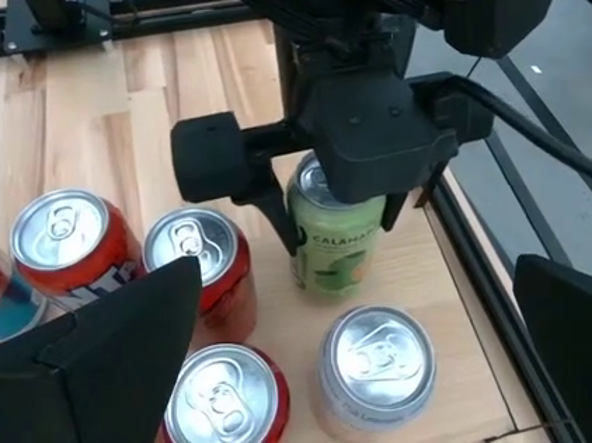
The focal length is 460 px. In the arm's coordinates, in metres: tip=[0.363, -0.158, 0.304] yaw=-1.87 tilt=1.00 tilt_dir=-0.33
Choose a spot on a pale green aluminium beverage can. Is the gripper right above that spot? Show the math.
Pale green aluminium beverage can: pixel (335, 241)
Spot straight below the gripper: below the image
Gap right in the image: about 0.008 m
Gap up in the image: about 0.101 m
Image right, in the arm's axes = (cos(yaw), sin(yaw)) = (cos(-1.87), sin(-1.87)) = (-0.295, -0.956)
Image up, in the arm's axes = (-sin(yaw), cos(yaw)) = (0.956, -0.295)
Move = gap right * image right + gap up * image up = 0.008 * (-0.295, -0.956) + 0.101 * (0.956, -0.295) = (0.094, -0.037) m
Target = tip + move = (0.363, -0.158) + (0.094, -0.037) = (0.457, -0.195) m
Length of the move = sqrt(0.094^2 + (-0.037)^2) = 0.101 m
Lined up (within 0.02 m)? 0.101 >= 0.02, so no
